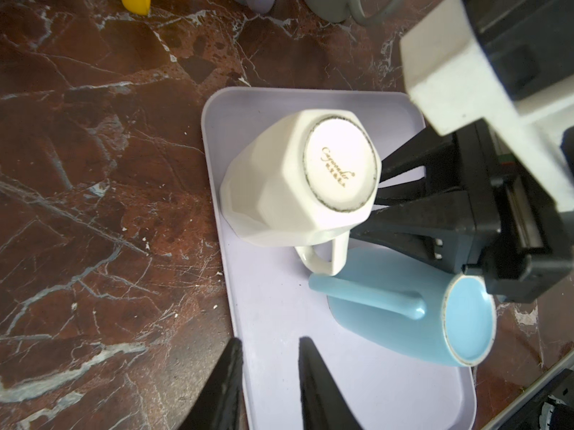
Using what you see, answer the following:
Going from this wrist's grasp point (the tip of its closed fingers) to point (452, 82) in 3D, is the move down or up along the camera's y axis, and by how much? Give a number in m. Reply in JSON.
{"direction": "up", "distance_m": 0.089}

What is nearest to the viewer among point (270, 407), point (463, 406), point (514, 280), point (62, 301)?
point (514, 280)

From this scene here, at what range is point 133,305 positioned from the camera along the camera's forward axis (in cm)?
17.5

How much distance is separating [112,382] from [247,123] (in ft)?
0.72

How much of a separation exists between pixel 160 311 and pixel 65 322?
0.198 feet

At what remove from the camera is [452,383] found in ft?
1.01

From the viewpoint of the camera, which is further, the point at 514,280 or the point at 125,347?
the point at 125,347

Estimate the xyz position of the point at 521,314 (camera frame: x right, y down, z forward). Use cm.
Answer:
(35.0, 13.9, 39.0)

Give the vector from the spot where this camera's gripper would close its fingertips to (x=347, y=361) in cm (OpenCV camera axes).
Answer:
(6.7, 8.7, 15.5)

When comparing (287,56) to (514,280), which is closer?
(514,280)

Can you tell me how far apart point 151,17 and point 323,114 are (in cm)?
18.6

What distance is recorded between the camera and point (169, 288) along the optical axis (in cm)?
18.7

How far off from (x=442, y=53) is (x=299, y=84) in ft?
0.66

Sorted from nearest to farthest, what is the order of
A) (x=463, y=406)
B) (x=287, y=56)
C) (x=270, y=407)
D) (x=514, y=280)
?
(x=514, y=280), (x=270, y=407), (x=287, y=56), (x=463, y=406)

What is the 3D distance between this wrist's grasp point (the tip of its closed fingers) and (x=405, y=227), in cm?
9.8

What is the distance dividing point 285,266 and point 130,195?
0.14 m

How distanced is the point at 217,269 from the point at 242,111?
0.14m

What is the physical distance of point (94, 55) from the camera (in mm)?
177

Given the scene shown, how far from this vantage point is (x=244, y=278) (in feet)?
0.69

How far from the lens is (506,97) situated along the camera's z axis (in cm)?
7.8

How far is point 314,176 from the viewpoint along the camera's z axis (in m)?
0.12

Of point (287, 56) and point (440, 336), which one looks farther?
point (287, 56)

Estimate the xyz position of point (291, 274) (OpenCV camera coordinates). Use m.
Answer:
(0.003, 0.053, 0.230)

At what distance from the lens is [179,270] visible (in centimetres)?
19.1

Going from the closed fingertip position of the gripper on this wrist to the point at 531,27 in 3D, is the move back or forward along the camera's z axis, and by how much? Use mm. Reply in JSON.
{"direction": "back", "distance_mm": 31}

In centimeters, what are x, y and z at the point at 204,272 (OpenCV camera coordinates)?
(-7.0, 4.5, 19.9)

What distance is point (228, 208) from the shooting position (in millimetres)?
180
